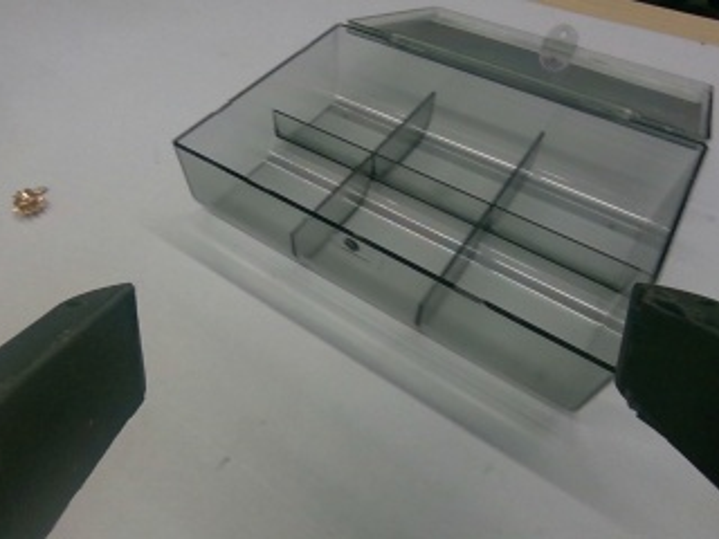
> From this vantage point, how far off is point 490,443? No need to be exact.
0.17 metres.
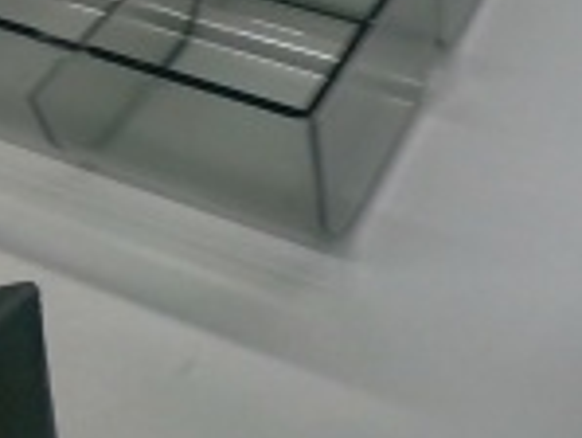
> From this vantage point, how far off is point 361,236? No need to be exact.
0.17 metres.
